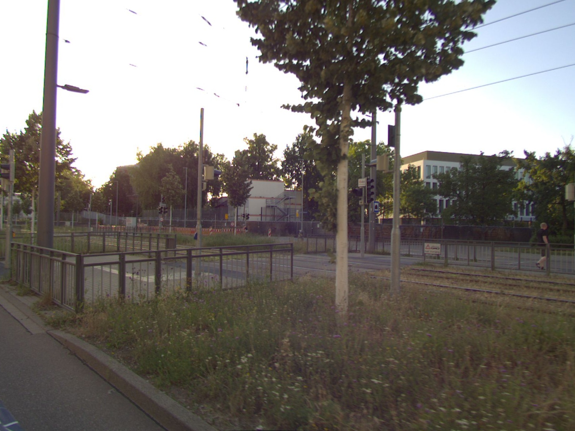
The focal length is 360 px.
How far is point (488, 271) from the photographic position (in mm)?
12065

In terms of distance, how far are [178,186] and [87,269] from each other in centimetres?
2110

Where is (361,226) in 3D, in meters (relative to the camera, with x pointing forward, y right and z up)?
(43.51, 8.81, -1.25)

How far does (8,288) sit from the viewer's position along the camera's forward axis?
23.9 feet

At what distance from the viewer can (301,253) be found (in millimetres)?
18841

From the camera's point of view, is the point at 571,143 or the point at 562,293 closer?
the point at 562,293

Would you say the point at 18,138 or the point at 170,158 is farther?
the point at 170,158

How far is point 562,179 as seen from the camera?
1237 inches

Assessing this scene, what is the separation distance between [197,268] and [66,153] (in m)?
10.6

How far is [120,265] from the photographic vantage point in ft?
36.5

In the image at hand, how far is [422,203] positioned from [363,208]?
9.42m

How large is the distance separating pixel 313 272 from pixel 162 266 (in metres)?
4.78

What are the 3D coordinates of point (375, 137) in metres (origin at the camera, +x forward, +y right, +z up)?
(19.70, 4.72, 4.10)

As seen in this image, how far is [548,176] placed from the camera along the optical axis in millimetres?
32774

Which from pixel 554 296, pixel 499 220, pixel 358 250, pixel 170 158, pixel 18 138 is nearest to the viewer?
pixel 554 296

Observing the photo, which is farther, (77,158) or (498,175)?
(498,175)

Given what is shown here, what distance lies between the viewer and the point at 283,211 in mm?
59317

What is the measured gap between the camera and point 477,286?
30.4ft

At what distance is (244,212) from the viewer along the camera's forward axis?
59.4m

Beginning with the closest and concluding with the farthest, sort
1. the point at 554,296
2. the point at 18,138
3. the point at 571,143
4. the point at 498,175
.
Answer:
1. the point at 554,296
2. the point at 18,138
3. the point at 571,143
4. the point at 498,175

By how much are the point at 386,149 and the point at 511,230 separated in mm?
31193

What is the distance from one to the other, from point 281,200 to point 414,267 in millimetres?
46569

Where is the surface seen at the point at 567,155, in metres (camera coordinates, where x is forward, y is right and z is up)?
(33.47, 24.86, 5.23)
